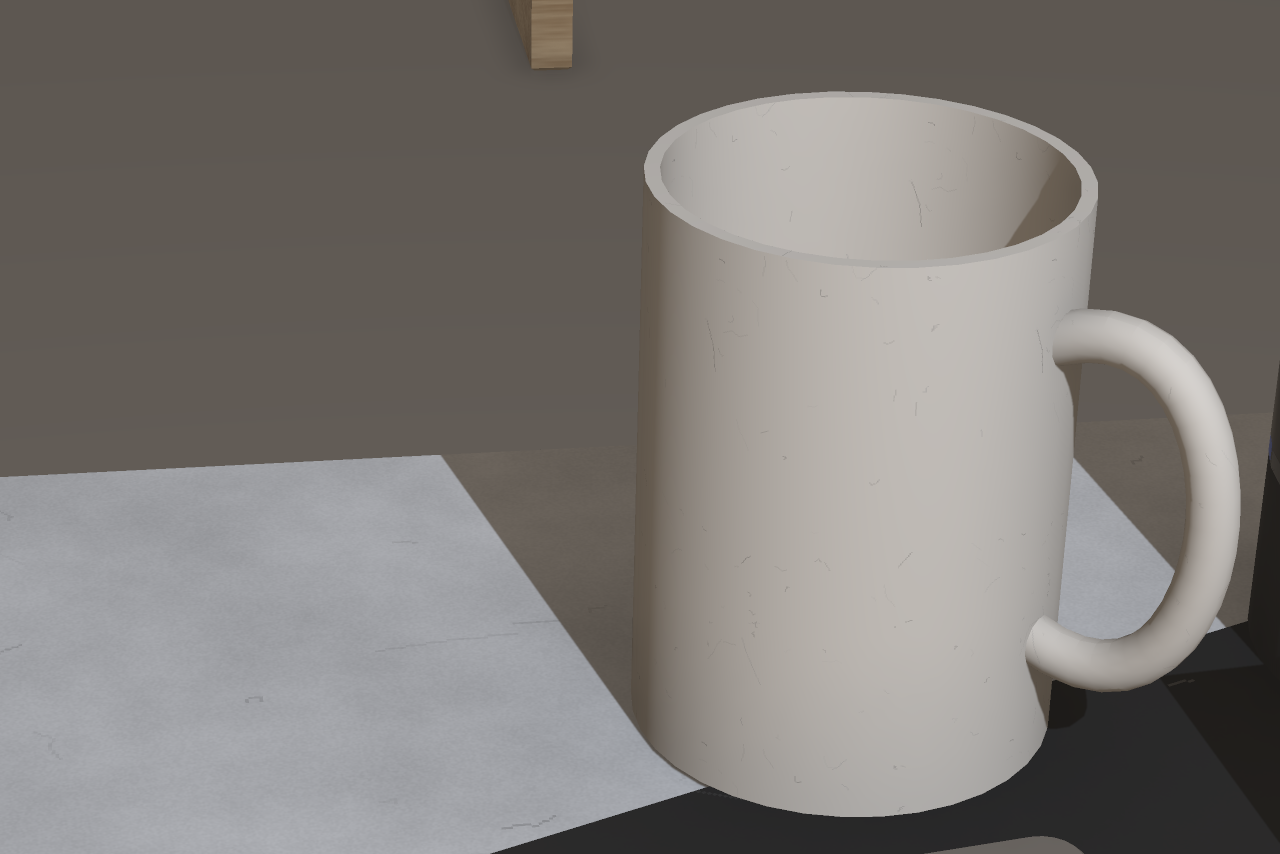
Pick the nearer of the mug at (x=881, y=451) and point (x=469, y=406).
the mug at (x=881, y=451)

depth from camera for point (x=796, y=361)
No need to be exact.
56 cm

Point (x=1079, y=318) further away than point (x=1254, y=579)?
no

Is point (x=1059, y=475) nearer the camera than point (x=437, y=296), or is it the reverse?
point (x=1059, y=475)

How far is point (x=930, y=607) from me, looking through this camera? No need to be exact.
58 cm

Straight-line distance, point (x=1254, y=579) to the mug at (x=881, y=451)? No need to be exact.
13 cm

Roughly how far is point (x=1079, y=318) from point (x=1059, y=475) in the actual scene? No need to be exact.
4 cm

